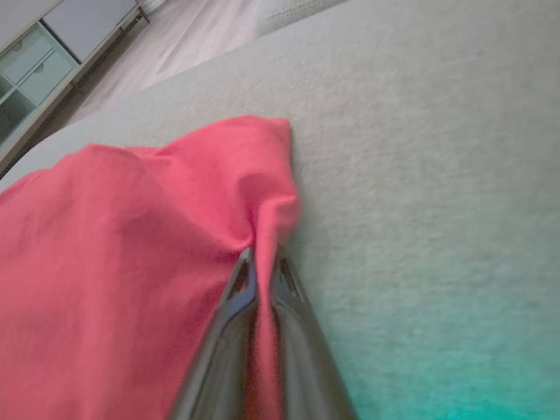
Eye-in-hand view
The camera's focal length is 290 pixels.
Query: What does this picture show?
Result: A gripper's two dark jaws are pinching the edge of a pinkish-red cloth that lies on a light grey fabric surface.
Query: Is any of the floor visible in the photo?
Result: Yes, near the top left.
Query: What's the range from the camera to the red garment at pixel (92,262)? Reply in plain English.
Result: Looks like 8.4 centimetres.
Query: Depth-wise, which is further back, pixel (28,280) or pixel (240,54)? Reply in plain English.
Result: I'd go with pixel (240,54).
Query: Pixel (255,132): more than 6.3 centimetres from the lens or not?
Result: Yes.
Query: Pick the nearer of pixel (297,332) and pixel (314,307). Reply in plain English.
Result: The nearer one is pixel (297,332).
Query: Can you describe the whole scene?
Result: A pinkish-red piece of fabric is spread over a pale grey, cloth-covered surface, with one edge bunched up between the two jaws of a gripper. Beyond the surface, a light wood-look floor is visible, along with pale furniture that has greenish drawers in the top left corner.
